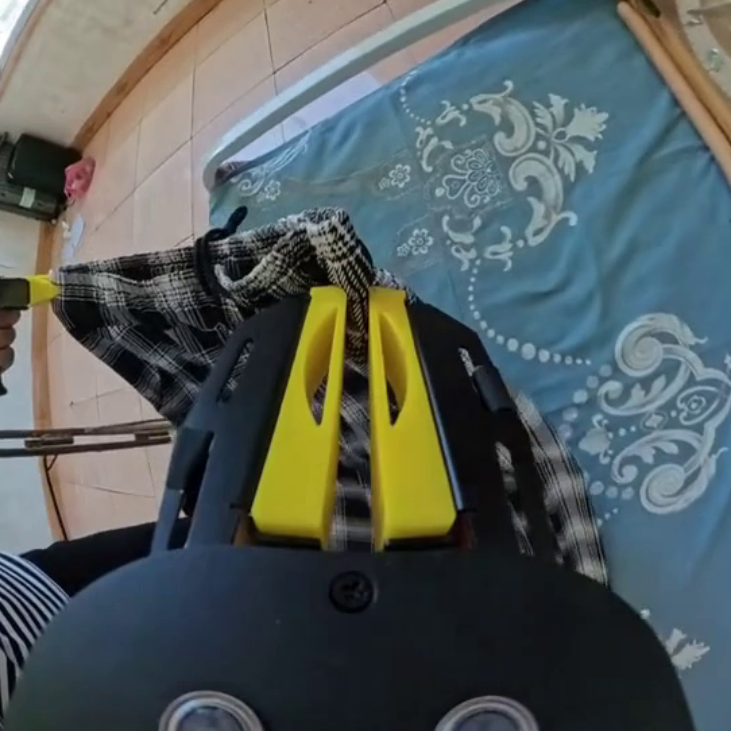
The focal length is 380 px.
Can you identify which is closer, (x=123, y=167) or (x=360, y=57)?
(x=360, y=57)

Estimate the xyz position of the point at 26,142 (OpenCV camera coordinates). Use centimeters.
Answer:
(-297.5, -181.3, 207.8)

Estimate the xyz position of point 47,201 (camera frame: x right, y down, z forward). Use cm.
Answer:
(-277.5, -131.6, 237.0)

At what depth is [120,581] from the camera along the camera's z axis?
0.156ft

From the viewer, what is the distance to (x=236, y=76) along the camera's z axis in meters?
1.433

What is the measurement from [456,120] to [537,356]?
334 mm

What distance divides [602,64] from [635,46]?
0.205 ft

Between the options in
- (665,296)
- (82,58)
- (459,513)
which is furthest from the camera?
(82,58)

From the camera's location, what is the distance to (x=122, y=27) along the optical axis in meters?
1.585

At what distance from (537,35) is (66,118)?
371.4cm

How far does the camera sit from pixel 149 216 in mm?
1721

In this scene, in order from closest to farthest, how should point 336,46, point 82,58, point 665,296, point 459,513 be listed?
point 459,513 < point 665,296 < point 336,46 < point 82,58

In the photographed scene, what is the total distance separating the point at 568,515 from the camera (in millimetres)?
393

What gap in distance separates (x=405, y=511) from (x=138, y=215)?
230.7cm

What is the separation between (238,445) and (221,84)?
6.965ft

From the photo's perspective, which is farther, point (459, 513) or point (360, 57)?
point (360, 57)

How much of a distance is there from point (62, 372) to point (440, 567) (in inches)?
118.69

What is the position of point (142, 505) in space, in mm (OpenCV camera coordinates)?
(-1070, 720, 1623)

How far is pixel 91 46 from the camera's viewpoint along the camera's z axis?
163.5 centimetres

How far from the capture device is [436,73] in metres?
0.448

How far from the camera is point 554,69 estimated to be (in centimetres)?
37.0

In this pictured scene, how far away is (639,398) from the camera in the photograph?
36.6 cm

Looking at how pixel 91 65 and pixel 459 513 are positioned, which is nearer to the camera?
pixel 459 513
